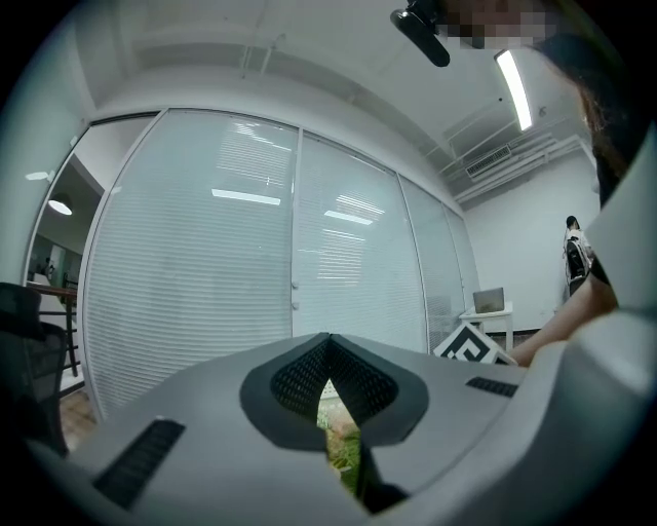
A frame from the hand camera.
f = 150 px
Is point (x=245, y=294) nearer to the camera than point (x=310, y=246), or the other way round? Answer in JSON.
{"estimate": "point (x=245, y=294)"}
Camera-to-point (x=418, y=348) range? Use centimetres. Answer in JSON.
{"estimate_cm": 102.9}
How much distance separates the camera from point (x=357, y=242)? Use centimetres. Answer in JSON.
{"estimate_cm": 98.6}
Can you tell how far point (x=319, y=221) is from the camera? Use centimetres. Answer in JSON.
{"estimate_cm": 89.4}
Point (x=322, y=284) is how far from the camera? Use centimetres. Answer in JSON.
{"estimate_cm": 80.6}
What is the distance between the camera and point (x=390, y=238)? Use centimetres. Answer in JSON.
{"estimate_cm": 115.7}
